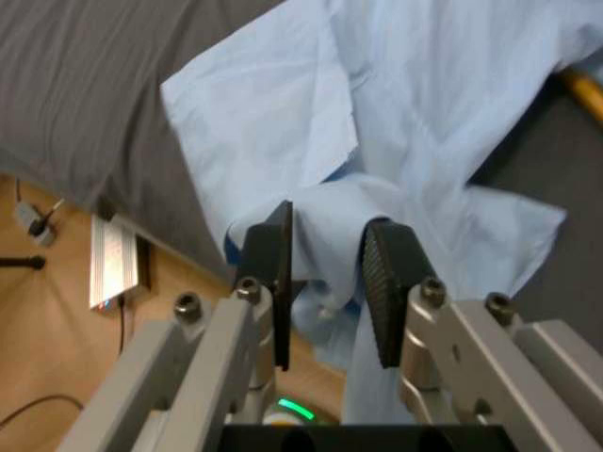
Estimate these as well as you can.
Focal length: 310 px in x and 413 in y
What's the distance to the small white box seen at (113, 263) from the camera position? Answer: Approx. 105.4cm.
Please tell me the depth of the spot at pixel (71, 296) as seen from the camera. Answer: Approx. 111.8cm.
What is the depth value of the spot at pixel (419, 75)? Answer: Approx. 26.9cm.
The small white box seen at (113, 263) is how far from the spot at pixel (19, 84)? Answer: Approx. 64.6cm.
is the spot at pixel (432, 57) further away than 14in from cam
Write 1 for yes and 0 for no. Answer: 0
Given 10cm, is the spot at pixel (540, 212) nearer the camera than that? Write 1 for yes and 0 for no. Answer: 0
